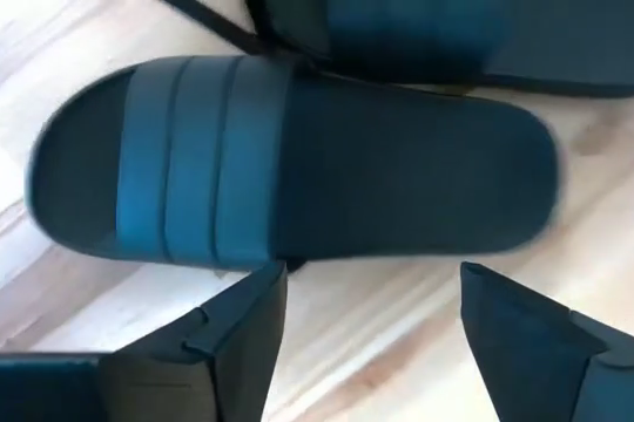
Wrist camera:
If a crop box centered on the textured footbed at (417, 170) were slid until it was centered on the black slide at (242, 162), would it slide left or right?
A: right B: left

B

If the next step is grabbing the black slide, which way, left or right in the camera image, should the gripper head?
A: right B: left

B

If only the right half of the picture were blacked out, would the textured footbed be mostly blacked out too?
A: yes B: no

A

